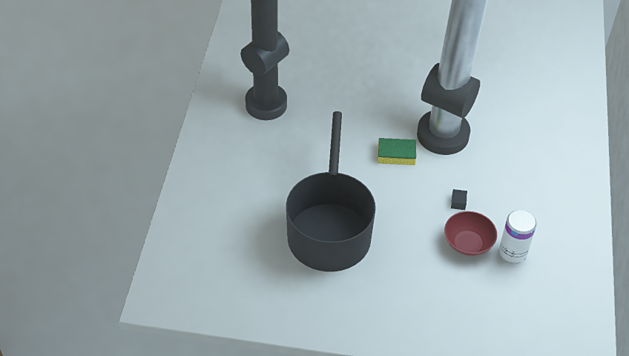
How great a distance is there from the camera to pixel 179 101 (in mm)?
3806

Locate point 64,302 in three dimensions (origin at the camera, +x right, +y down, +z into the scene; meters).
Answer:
(-0.785, 0.393, 3.239)

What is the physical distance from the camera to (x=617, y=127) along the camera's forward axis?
3.175m

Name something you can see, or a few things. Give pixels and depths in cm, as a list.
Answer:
- sponge (397, 151): 250.9 cm
- can (517, 236): 226.0 cm

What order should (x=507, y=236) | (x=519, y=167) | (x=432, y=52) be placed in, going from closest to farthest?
(x=507, y=236)
(x=519, y=167)
(x=432, y=52)

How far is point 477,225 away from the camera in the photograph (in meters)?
2.387

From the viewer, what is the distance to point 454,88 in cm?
240.5

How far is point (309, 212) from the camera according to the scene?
7.933 ft

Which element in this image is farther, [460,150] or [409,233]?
[460,150]

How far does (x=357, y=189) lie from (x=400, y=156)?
0.196 metres

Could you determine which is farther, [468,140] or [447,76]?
[468,140]

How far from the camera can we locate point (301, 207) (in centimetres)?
240.3

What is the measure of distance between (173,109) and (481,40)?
1.378 m

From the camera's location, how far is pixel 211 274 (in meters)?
2.305

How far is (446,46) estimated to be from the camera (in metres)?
2.344

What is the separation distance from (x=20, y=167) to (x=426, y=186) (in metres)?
1.704

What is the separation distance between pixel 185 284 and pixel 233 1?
957 millimetres

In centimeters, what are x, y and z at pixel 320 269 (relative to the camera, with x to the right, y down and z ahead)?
(1.3, 20.6, 231.3)
